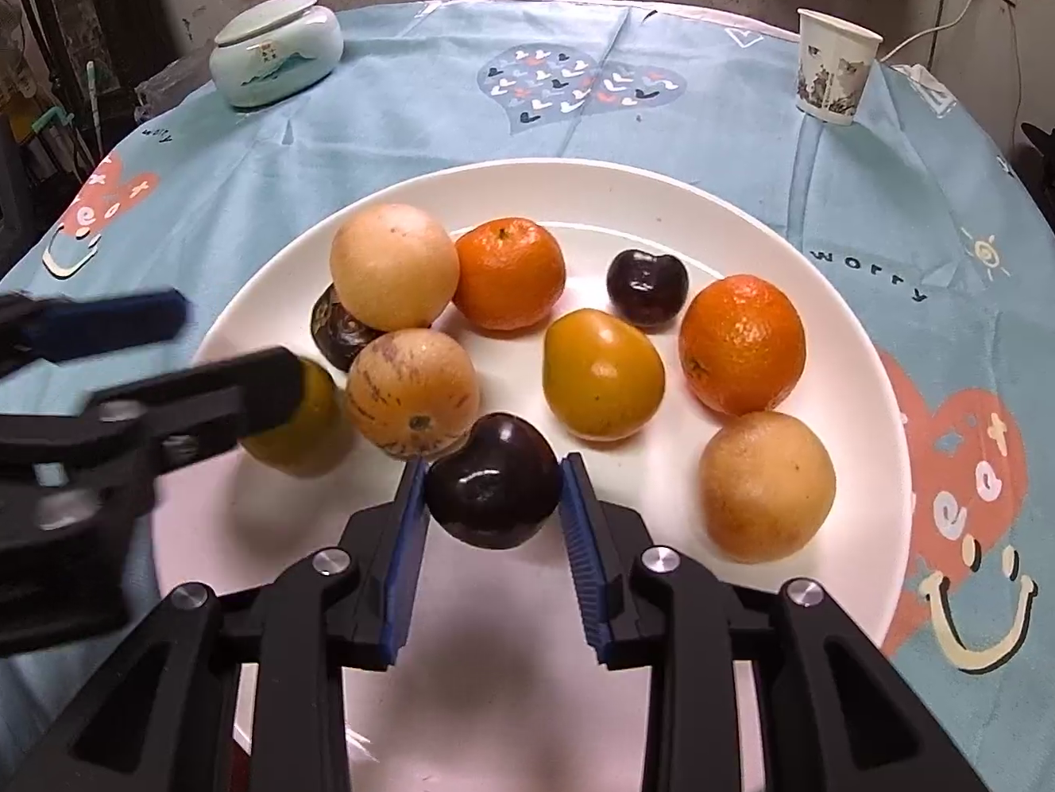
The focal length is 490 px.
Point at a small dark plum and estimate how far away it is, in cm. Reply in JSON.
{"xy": [492, 491], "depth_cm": 10.5}
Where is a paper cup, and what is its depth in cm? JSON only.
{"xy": [836, 50], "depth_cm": 24.5}
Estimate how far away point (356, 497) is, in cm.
15.8
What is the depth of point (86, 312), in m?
0.111
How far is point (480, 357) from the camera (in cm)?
18.7
